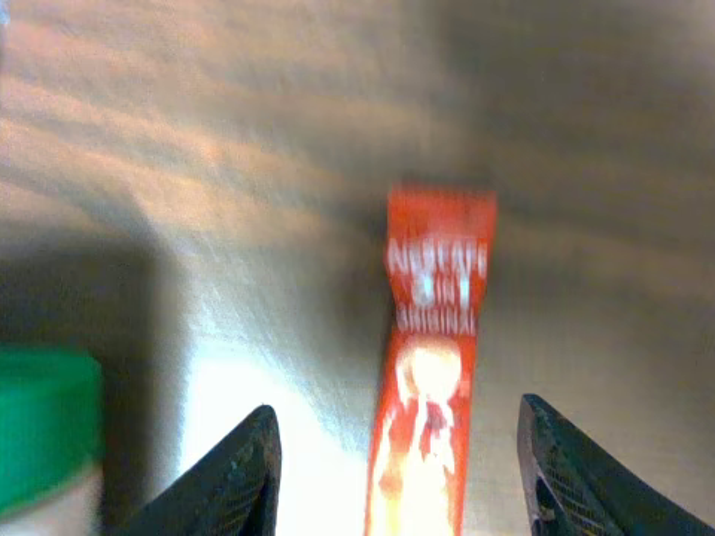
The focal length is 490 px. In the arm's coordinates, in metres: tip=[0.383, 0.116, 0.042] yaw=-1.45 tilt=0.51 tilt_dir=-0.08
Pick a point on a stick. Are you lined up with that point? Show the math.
Stick: at (429, 358)
Spot straight below the gripper: (367, 392)
Gap right in the image ≈ 0.018 m
Gap up in the image ≈ 0.012 m
Image right, in the arm's axes = (cos(yaw), sin(yaw)) = (cos(-1.45), sin(-1.45)) = (0.121, -0.993)
Image up, in the arm's axes = (-sin(yaw), cos(yaw)) = (0.993, 0.121)
Move = gap right · image right + gap up · image up = 0.018 · (0.121, -0.993) + 0.012 · (0.993, 0.121) = (0.014, -0.016) m
Target = tip + move = (0.383, 0.116) + (0.014, -0.016) = (0.397, 0.100) m
Length of the move = √(0.014² + (-0.016)²) = 0.021 m
Lined up (within 0.02 m)? 0.021 ≥ 0.02, so no
